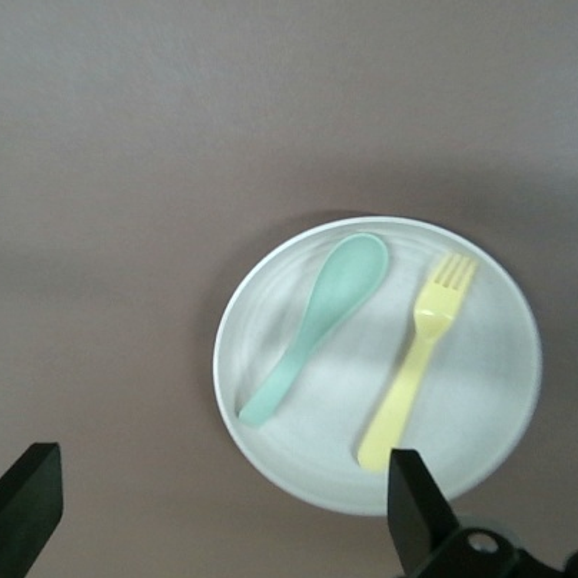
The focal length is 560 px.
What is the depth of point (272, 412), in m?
0.376
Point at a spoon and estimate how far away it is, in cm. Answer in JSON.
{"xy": [352, 271], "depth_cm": 34.3}
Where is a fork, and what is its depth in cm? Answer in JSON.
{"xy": [438, 302], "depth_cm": 34.6}
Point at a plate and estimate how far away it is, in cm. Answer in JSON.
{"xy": [477, 398], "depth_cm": 36.3}
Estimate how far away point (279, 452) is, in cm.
37.8
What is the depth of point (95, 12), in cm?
33.0
